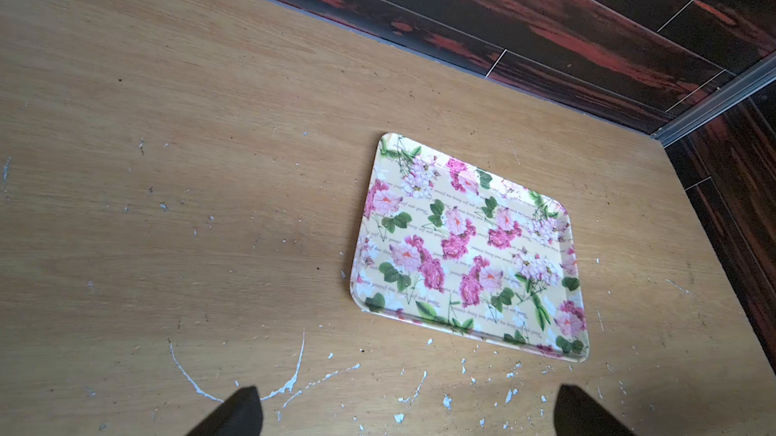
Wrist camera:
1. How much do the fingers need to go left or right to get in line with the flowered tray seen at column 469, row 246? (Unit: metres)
Approximately 0.081 metres right.
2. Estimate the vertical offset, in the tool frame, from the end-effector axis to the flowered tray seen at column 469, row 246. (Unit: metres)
The gripper should go 0.096 metres down.
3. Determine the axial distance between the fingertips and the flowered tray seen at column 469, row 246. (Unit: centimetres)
I'd say 25.8 centimetres.
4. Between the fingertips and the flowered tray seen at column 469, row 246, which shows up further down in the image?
The fingertips are further down in the image.
